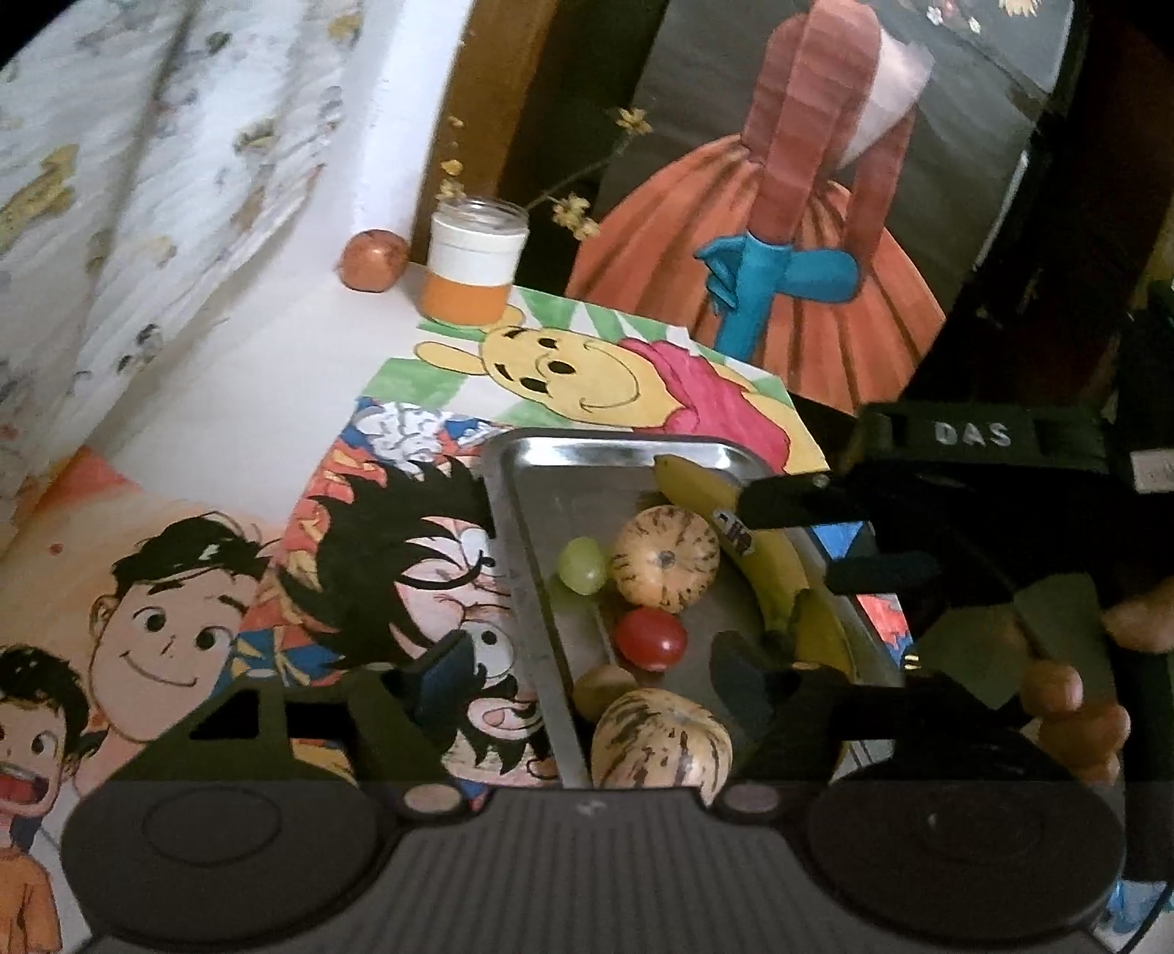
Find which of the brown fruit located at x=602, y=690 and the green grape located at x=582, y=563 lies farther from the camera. The green grape.
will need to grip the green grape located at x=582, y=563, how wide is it Roughly 2.7 cm.
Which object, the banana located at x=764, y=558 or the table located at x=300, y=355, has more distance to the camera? The table.
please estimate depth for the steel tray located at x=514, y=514 Roughly 28.2 cm.
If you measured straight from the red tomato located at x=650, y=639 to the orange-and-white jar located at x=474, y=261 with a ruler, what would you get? Roughly 33.8 cm.
